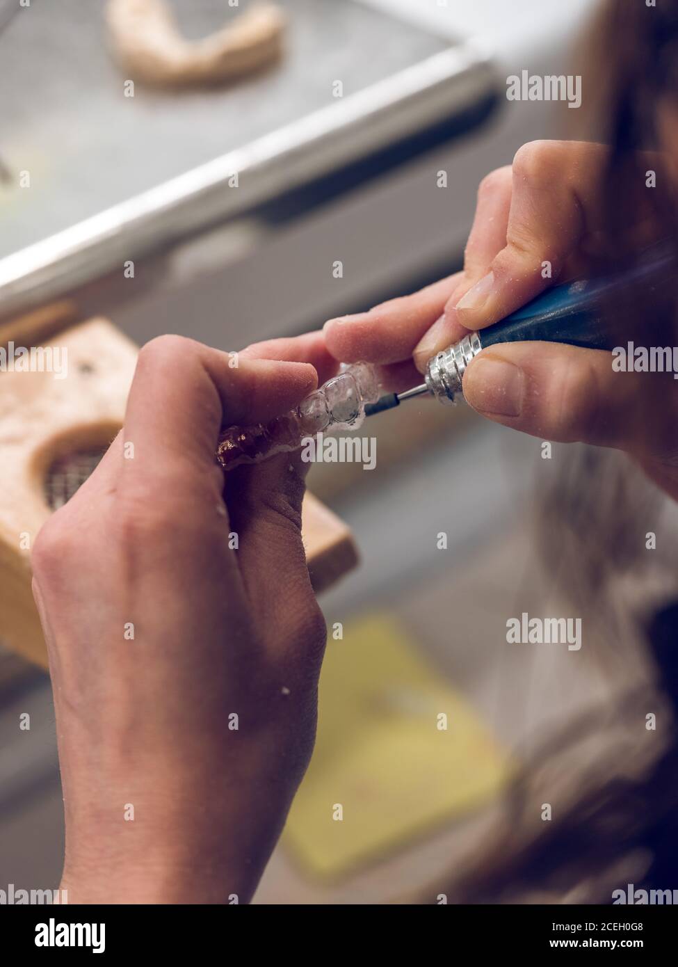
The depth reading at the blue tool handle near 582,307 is 40cm.
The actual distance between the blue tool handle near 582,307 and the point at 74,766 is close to 18cm.
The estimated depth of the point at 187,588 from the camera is 36cm.
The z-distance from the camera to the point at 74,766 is 37cm.
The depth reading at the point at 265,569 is 39cm.
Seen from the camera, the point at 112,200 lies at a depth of 57cm.
